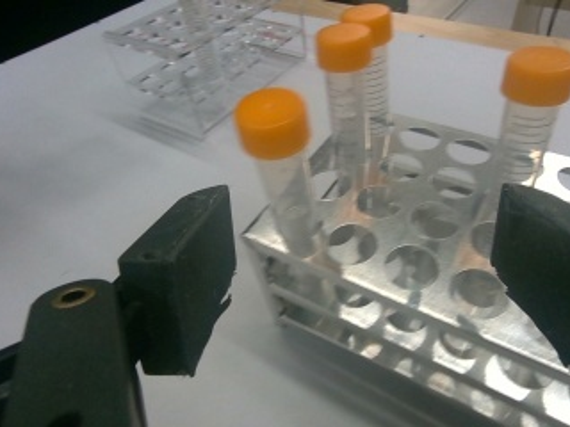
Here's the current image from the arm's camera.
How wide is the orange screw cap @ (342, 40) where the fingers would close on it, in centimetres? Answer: 1.9cm.
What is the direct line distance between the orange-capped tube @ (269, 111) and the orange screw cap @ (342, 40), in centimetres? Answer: 4.9cm.
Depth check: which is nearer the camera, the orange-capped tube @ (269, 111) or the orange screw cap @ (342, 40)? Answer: The orange-capped tube.
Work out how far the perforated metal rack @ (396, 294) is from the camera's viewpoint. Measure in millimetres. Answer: 127mm.
